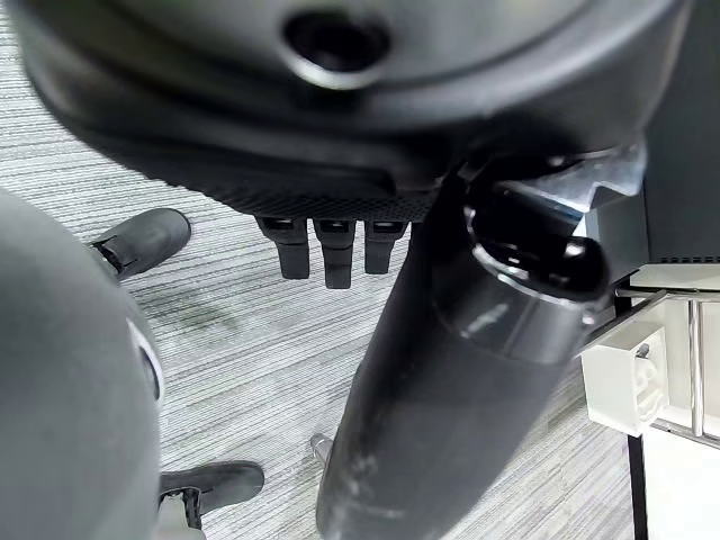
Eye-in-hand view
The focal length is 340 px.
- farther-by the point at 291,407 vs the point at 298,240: 18.6 in.
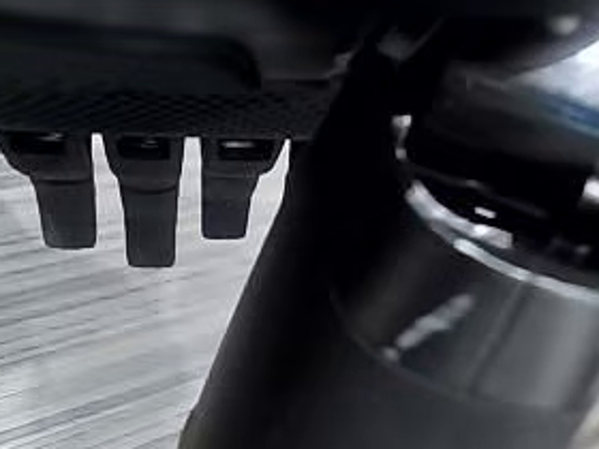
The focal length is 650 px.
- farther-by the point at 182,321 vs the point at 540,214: 22.1 in.
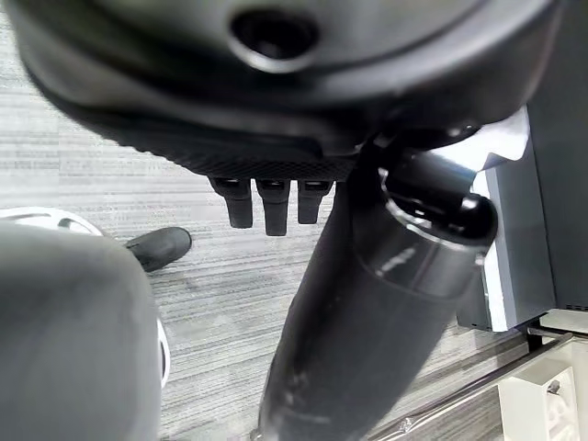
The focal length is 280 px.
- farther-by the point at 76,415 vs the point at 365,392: 1.7 in.
